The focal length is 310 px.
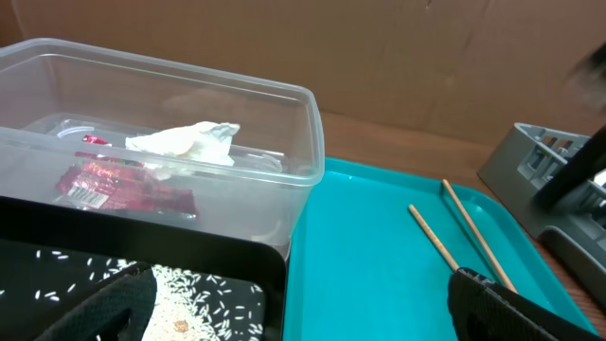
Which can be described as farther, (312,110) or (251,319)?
(312,110)

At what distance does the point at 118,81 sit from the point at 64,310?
0.376m

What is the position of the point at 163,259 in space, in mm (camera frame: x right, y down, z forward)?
(-119, 74, 259)

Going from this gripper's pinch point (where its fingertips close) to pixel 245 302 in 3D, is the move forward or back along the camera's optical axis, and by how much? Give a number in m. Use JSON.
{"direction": "forward", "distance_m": 0.157}

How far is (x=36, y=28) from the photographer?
0.541m

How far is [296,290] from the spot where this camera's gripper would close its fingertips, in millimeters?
191

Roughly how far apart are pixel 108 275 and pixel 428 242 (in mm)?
329

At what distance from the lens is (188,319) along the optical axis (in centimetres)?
23.0

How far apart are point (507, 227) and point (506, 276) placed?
0.354ft

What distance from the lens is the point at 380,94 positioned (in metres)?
0.602

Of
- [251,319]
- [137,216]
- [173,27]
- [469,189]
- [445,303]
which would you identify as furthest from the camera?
[173,27]

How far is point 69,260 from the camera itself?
0.808ft

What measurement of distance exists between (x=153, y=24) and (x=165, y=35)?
0.079 ft

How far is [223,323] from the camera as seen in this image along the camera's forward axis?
0.234 metres

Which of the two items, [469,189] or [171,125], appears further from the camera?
[469,189]

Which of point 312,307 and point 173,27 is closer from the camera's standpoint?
point 312,307

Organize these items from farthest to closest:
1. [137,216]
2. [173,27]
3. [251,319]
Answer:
[173,27], [137,216], [251,319]

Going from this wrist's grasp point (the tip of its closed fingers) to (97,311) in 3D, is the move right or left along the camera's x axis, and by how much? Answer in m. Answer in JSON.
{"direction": "left", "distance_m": 0.046}

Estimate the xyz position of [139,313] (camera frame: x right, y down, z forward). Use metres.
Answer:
(-0.047, 0.040, 0.087)

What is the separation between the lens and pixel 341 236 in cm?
34.3

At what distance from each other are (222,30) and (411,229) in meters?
0.450

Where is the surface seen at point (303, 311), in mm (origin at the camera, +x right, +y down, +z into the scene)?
(0, 118, 260)

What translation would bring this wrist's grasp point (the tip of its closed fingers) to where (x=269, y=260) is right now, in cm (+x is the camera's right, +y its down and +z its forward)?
(-2.8, 4.0, 15.9)

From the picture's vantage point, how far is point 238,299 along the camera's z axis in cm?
25.2

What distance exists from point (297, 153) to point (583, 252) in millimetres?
361

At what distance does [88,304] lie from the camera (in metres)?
0.066

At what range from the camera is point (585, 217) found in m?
0.379
